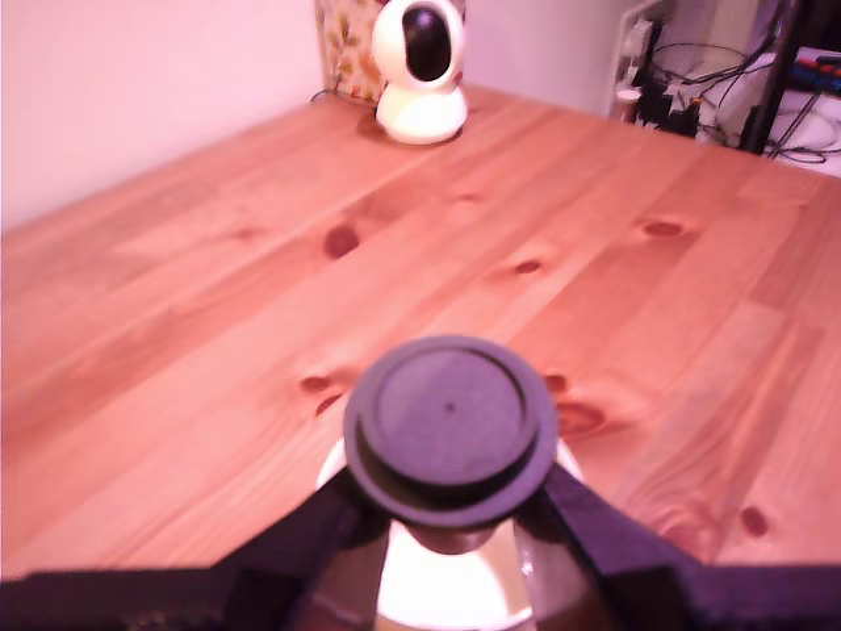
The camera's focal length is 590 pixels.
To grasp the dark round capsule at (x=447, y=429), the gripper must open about 0.035 metres.
